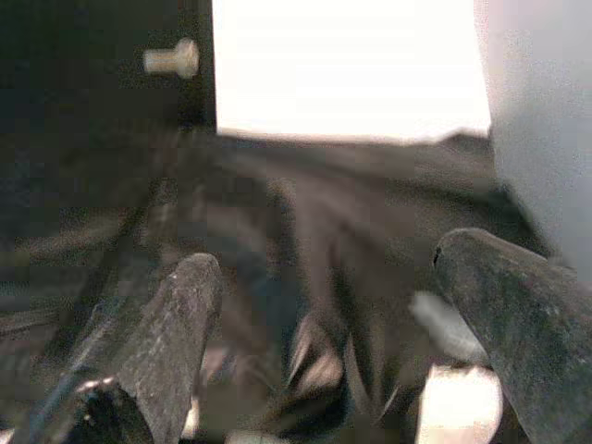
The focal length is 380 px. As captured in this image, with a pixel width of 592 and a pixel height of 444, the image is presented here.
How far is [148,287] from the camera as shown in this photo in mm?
77

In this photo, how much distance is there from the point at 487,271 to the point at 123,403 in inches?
2.89

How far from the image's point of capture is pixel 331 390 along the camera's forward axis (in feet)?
0.758

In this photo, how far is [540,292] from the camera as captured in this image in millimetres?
68

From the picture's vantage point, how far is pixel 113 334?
6.4cm

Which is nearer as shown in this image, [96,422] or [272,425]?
[96,422]

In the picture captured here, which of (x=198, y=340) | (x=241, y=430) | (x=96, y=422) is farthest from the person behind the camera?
(x=241, y=430)

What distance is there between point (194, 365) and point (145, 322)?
0.079 ft

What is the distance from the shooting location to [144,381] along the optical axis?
0.061 m

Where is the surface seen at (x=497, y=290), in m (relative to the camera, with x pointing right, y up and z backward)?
(0.041, -0.014, -0.079)

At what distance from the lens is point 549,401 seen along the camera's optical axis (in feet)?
0.215

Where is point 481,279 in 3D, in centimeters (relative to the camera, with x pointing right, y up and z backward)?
(4.0, -1.3, -8.4)

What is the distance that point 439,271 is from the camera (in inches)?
4.05

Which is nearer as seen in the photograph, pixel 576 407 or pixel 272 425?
pixel 576 407

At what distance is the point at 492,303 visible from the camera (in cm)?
8.0

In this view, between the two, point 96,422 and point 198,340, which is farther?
point 198,340

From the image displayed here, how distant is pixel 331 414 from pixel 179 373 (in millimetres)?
180

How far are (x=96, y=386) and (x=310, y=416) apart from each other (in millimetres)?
198

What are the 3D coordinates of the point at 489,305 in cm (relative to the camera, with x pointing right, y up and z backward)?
(4.1, -1.8, -8.2)

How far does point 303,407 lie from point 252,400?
3.1 cm

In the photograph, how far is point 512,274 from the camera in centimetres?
7.4

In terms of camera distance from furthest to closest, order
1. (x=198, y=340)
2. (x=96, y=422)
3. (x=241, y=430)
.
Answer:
(x=241, y=430), (x=198, y=340), (x=96, y=422)

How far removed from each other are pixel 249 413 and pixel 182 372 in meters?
0.172
